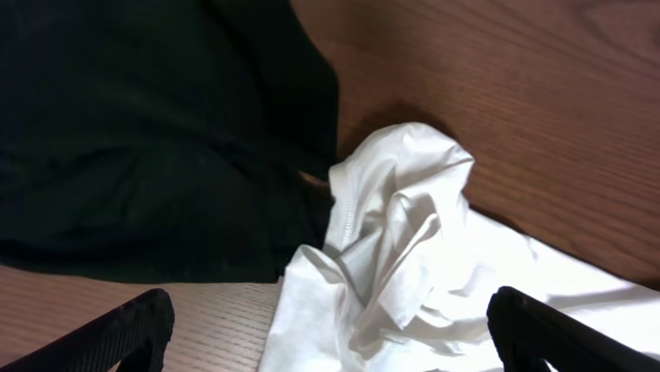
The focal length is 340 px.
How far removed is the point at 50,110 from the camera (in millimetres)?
229

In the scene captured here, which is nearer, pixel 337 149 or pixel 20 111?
pixel 20 111

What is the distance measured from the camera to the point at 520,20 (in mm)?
339

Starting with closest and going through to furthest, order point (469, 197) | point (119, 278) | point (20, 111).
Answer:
point (20, 111) < point (119, 278) < point (469, 197)

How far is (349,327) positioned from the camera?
0.286 meters

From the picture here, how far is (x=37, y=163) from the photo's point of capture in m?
0.232

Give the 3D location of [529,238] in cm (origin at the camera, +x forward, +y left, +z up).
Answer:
(31.9, -19.1, -5.1)

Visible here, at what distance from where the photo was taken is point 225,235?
0.898 feet

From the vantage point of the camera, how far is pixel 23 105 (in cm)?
22.7

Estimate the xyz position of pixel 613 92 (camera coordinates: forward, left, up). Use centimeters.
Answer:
(34.2, -29.3, 9.6)

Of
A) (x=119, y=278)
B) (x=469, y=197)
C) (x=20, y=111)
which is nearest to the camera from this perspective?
(x=20, y=111)

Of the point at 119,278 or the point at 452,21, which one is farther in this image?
the point at 452,21

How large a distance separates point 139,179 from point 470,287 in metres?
0.303

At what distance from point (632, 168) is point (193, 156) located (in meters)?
0.421

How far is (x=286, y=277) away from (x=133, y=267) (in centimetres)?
12.2

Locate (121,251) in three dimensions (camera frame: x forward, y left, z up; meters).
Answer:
(0.272, 0.169, -0.053)

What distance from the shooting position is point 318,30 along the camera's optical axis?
0.321m

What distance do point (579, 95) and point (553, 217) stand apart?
128mm

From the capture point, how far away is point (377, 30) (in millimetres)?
326

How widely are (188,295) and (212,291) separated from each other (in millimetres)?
22

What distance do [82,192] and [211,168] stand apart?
4.00 inches

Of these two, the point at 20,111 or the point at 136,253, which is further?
the point at 136,253

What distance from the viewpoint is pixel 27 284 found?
11.12 inches
